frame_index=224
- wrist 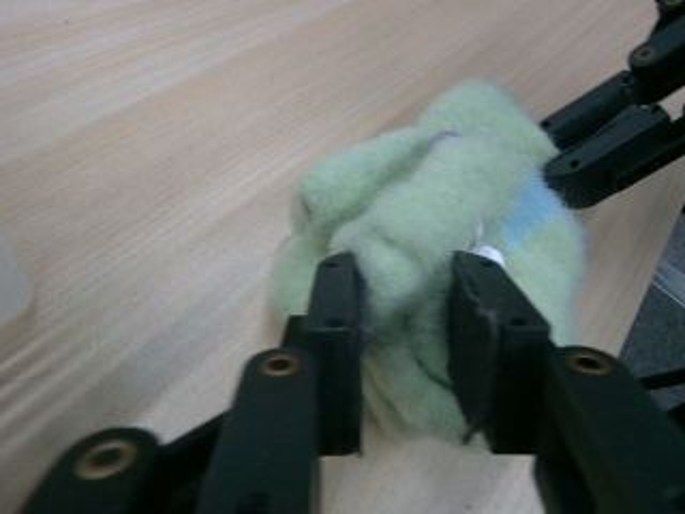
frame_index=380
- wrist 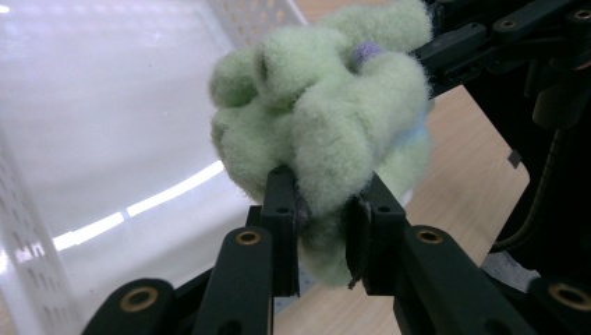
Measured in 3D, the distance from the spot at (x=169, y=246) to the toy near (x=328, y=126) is 16.0 cm.
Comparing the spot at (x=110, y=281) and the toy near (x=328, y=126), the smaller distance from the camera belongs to the toy near (x=328, y=126).
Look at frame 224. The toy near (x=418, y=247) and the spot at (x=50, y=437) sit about 9.8 cm from each other.
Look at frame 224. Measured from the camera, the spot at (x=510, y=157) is 12.4 cm away.
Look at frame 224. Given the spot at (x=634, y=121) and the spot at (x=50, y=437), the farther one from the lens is the spot at (x=634, y=121).
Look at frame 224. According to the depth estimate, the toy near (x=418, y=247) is 9.7 cm from the camera.
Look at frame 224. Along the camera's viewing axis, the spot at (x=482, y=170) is 12.6 cm out.
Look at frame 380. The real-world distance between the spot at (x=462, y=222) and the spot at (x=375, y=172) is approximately 33.0 cm.
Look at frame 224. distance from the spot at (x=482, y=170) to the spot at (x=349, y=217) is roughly 4.0 cm
